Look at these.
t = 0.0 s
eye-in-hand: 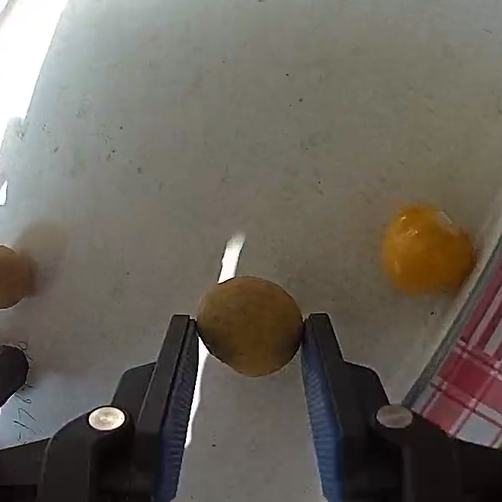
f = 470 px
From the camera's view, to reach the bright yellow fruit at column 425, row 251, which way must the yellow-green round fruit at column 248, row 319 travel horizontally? right
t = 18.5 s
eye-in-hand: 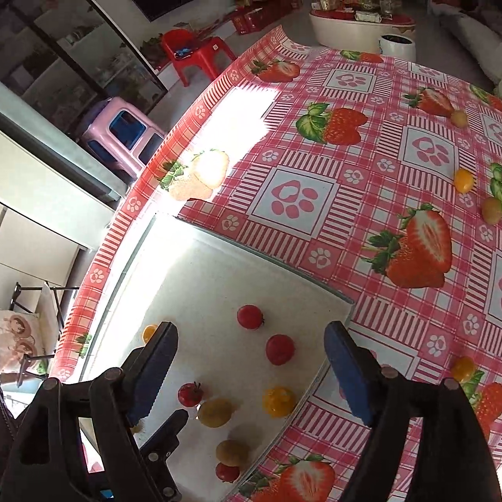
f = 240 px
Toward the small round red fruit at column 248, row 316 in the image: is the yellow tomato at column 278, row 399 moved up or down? up
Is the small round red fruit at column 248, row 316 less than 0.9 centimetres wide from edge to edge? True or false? False.
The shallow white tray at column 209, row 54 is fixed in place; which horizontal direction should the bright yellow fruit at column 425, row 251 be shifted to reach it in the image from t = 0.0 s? left
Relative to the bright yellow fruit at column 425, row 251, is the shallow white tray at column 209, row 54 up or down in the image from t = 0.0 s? up
